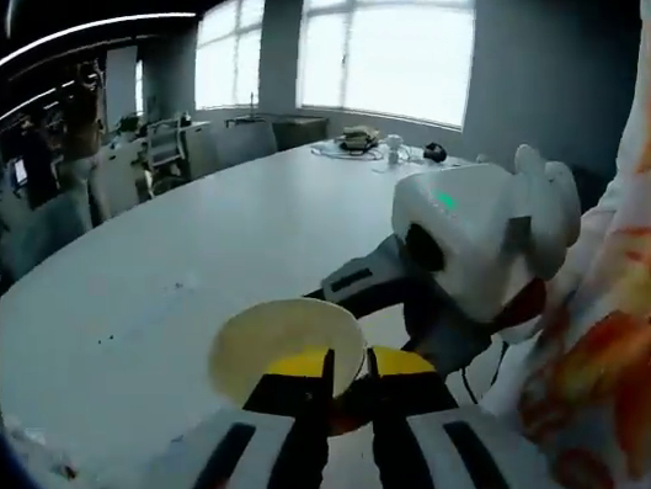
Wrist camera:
Looking through the camera, the white table at 196,274 is about 1.7 ft away.
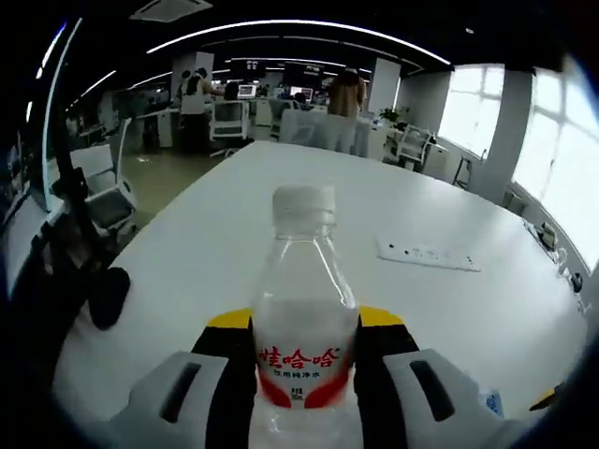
Looking through the camera, the white bench at 449,309 is about 0.8 ft away.
